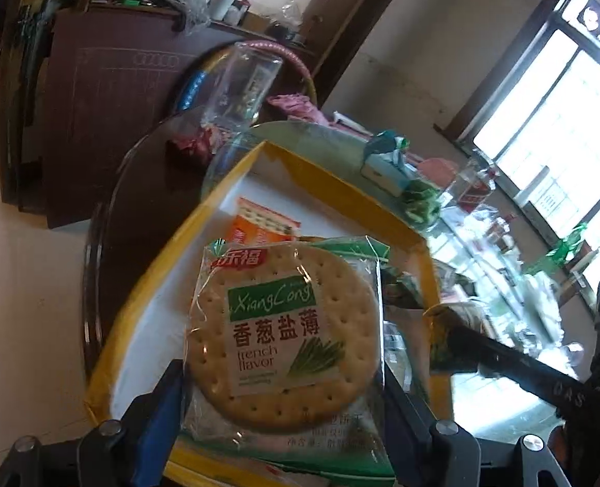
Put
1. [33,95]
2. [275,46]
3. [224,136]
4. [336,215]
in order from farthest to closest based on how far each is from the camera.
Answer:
[275,46] > [33,95] > [224,136] > [336,215]

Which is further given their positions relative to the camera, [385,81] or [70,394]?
[385,81]

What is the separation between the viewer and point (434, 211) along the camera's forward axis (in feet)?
1.86

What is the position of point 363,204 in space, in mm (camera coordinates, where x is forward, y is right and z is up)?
(356, 72, 45)

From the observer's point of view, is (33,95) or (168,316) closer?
(168,316)

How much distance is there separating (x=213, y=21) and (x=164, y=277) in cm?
123.9

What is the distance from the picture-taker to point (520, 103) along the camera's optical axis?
1383 mm

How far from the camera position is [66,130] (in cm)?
85.5

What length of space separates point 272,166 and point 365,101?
1.80 meters

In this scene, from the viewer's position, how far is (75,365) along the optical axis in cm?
70.3

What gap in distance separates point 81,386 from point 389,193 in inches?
35.98

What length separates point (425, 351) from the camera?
0.849 feet

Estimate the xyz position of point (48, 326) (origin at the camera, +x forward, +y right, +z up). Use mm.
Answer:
(726, -766, -231)

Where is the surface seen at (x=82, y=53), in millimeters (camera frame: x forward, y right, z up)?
(725, -680, 655)

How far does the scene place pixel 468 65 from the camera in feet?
4.67

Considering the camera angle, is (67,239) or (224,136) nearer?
(224,136)

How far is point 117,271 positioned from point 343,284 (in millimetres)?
194

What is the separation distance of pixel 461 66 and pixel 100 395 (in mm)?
2009

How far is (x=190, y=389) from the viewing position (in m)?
0.09

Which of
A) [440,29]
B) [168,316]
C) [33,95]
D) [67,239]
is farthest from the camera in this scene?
[440,29]

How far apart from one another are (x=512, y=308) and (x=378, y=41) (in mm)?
1813

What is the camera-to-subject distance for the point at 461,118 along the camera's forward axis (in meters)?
1.53

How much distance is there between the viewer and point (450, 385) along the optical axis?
21.0 cm
